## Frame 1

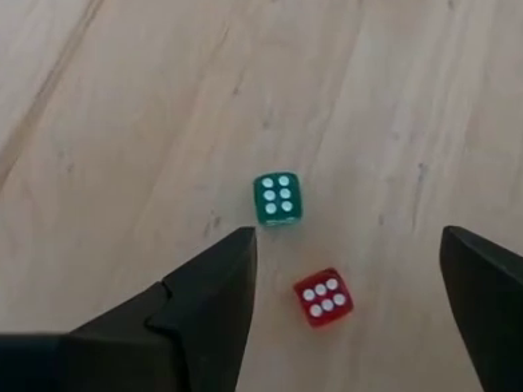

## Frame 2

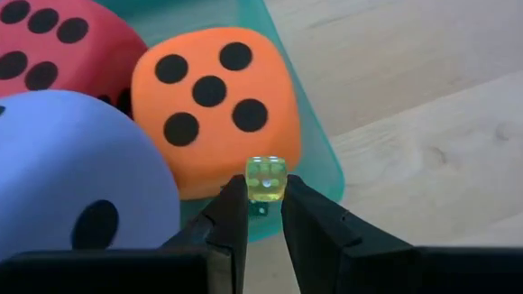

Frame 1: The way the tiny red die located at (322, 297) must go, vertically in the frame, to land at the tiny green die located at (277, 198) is up.
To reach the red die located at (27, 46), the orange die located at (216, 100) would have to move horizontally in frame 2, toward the left.
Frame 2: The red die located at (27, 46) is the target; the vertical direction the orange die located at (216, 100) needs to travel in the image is up.
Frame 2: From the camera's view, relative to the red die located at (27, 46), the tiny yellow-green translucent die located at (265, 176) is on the right.
